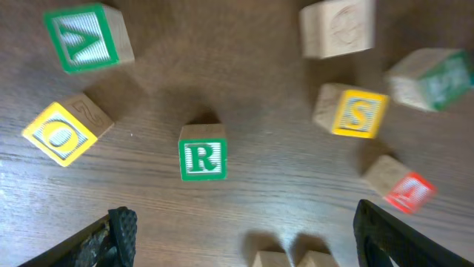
Quick one: tapping the wooden letter block seen at (203, 141) to move it nearer the yellow block seen at (56, 133). left or right side, as seen in the image?

right

If a scanner bar swept this photo starting at its right side, which would it pass over sooner, the wooden letter block seen at (203, 141) or the yellow block seen at (56, 133)?

the wooden letter block

